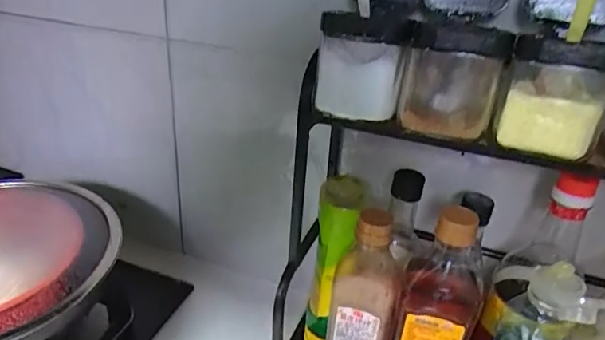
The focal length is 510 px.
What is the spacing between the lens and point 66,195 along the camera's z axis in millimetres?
643

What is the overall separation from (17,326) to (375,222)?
1.151ft

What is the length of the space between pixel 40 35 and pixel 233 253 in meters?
0.43

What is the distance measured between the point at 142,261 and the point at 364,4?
52.5 cm

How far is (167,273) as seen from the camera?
749mm

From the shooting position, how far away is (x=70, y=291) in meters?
0.50

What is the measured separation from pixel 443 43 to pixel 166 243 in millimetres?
579

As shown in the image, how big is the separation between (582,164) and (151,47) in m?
0.53

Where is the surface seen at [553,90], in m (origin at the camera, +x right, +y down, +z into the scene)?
(0.202, -0.064, 0.431)

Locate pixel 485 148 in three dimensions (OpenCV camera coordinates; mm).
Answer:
(147, -17, 425)

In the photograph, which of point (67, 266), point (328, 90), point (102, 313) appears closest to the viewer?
point (328, 90)

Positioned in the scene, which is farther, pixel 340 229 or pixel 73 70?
pixel 73 70

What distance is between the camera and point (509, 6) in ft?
1.52

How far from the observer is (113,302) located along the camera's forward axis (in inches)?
27.21

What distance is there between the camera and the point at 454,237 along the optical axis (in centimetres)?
45.5

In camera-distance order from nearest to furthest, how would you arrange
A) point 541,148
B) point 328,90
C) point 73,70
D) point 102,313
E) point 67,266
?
point 541,148 < point 328,90 < point 67,266 < point 102,313 < point 73,70

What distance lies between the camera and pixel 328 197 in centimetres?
55.6

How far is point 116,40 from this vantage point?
2.263 feet

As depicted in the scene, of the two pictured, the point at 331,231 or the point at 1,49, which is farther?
the point at 1,49

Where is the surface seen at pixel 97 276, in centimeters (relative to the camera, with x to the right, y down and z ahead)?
(-21.7, 11.3, 52.1)

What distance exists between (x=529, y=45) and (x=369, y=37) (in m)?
0.12

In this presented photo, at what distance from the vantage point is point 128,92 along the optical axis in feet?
2.62

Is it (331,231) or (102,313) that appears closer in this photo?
(331,231)
